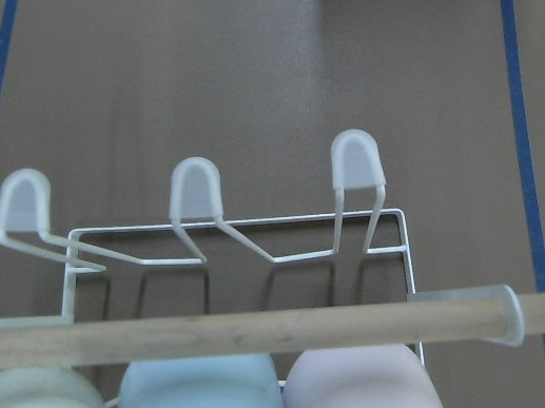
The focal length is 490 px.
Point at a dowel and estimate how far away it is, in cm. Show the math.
Pixel: (115, 342)
Endpoints: (233, 315), (235, 354)
Size in the image = √((235 − 233)² + (354 − 315)²) = 39 px
Real size ≈ 1.2 cm
Distance = focal length × real size ÷ size in the image = 490 × 1.2 ÷ 39 = 15.1 cm
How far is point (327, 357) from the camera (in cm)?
21.0
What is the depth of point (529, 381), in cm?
31.7
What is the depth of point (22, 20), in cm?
39.0
